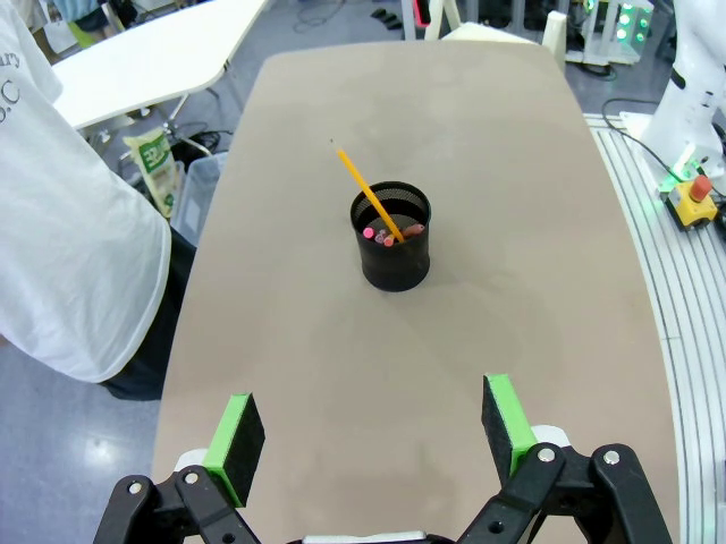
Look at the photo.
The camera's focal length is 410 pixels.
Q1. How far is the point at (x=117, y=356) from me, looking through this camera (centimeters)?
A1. ~59 centimeters

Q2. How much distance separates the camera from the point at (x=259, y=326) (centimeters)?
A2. ~48 centimeters

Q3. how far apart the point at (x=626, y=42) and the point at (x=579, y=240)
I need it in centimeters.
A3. ~285 centimeters

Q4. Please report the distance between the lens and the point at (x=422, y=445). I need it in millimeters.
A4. ~394 millimeters

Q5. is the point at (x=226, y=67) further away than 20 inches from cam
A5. yes

